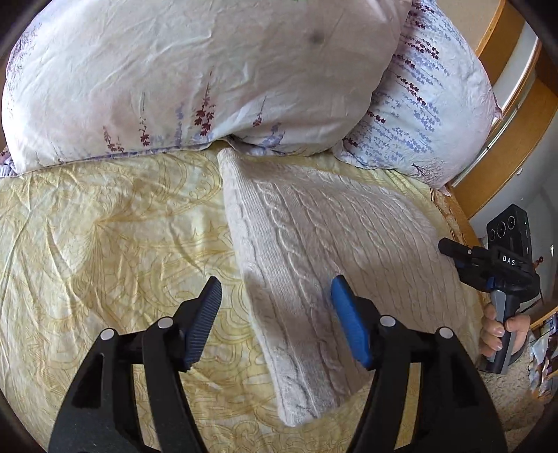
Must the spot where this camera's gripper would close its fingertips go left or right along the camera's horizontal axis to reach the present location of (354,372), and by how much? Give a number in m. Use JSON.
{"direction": "right", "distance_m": 0.043}

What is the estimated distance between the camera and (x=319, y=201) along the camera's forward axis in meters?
0.180

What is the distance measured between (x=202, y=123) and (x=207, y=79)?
2.11 inches

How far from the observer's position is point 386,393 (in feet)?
0.136

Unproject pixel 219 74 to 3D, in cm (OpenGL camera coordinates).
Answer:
(-5.0, 13.1, -14.4)

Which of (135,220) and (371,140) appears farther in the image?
(371,140)

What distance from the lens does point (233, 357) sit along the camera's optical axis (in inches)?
5.14

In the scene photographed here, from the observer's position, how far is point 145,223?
0.164 m

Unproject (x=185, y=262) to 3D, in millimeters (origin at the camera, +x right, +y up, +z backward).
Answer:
(-74, -28, -160)

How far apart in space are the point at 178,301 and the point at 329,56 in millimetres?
263

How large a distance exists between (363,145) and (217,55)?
29.1cm

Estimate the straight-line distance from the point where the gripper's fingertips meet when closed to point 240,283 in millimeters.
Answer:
47

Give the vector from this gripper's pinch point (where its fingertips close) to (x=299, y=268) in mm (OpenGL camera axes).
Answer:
(13, 10, 1)

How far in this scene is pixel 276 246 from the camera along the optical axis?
0.445ft

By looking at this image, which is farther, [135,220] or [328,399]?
[135,220]

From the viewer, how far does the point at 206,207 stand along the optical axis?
19.6 cm

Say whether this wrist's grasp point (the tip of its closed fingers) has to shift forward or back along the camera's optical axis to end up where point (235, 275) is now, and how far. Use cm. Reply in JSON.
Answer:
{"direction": "forward", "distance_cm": 3.7}

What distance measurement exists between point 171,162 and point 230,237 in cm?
11.4

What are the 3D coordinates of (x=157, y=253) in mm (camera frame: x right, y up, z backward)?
(-98, -21, -155)

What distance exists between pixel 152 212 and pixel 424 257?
0.278 m

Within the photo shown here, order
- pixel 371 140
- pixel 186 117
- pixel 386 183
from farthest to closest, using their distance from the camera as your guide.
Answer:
pixel 386 183
pixel 371 140
pixel 186 117

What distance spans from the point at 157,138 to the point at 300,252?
0.598 ft

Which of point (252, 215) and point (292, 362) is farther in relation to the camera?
point (252, 215)

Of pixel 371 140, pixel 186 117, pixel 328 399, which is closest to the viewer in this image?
pixel 328 399

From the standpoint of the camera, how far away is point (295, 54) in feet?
0.493

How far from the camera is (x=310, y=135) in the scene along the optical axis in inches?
10.02

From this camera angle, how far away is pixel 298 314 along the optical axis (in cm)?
11.3
